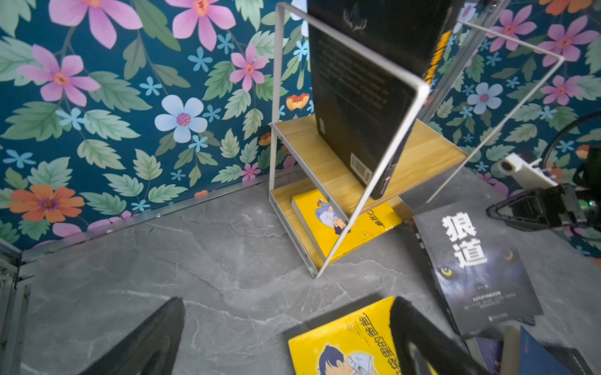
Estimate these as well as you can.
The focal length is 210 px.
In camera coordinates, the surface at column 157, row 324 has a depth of 7.6 cm.
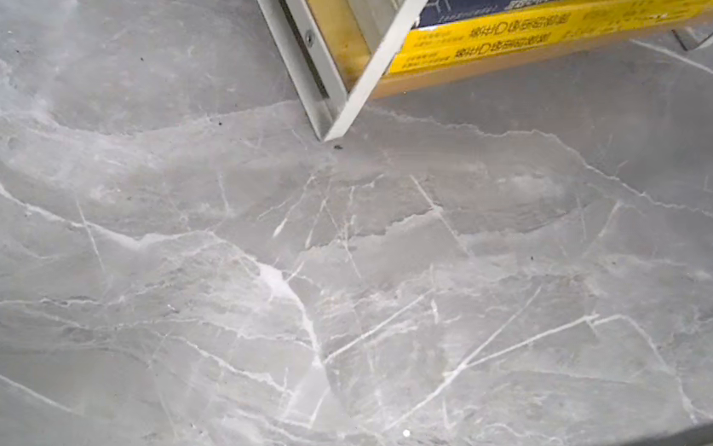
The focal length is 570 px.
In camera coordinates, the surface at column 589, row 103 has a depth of 41.1 cm.
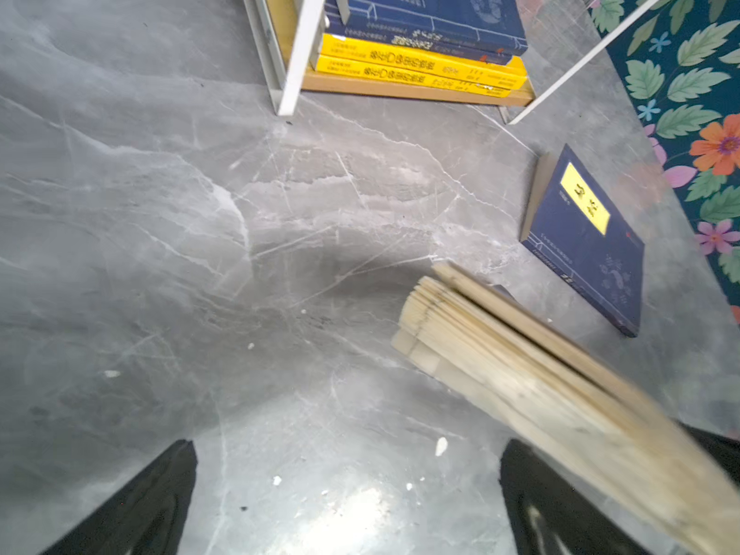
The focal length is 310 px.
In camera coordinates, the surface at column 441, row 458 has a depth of 22.8 cm.
